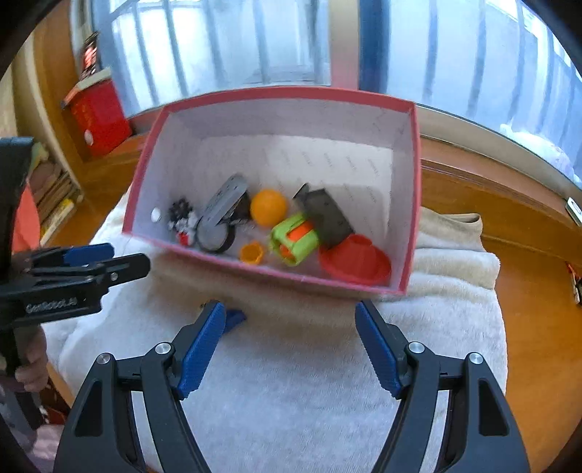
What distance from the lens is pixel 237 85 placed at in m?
0.409

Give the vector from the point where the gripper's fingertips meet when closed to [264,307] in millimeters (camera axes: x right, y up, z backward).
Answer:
(-26, -24, -77)

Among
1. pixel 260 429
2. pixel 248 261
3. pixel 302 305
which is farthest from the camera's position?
pixel 248 261

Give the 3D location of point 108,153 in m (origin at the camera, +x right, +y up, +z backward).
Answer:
(-0.451, 0.225, -0.380)

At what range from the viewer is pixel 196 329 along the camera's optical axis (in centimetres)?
8.4

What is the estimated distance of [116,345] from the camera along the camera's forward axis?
0.592 feet

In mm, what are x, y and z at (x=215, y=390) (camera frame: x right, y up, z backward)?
(-67, -129, -158)

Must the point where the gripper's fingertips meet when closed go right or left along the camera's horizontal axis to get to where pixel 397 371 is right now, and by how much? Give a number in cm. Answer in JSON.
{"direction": "right", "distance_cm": 3.6}

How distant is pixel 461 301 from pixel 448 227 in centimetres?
10.7

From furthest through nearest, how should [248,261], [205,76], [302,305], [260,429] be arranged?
[205,76], [248,261], [302,305], [260,429]

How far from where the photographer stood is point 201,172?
0.279 meters

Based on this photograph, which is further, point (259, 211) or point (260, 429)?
point (259, 211)

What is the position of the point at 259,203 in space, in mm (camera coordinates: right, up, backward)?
(-32, 41, -220)

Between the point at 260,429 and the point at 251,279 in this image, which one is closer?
the point at 260,429

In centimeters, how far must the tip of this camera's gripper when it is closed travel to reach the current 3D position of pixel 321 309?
8.0

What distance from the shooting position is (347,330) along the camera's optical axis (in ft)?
0.619

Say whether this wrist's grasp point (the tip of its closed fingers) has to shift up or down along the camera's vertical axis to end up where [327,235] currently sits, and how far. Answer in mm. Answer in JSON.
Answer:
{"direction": "up", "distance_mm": 45}

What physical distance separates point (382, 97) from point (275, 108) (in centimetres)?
10.9

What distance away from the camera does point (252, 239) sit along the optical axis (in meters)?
0.241

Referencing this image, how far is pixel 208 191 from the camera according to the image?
27.2 centimetres

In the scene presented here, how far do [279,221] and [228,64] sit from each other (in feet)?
1.406

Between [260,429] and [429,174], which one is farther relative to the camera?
[429,174]

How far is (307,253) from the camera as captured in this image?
0.638 feet

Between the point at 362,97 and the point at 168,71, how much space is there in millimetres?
549

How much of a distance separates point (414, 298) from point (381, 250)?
0.062 meters

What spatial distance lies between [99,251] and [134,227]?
5.8cm

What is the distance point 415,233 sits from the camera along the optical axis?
5.29 inches
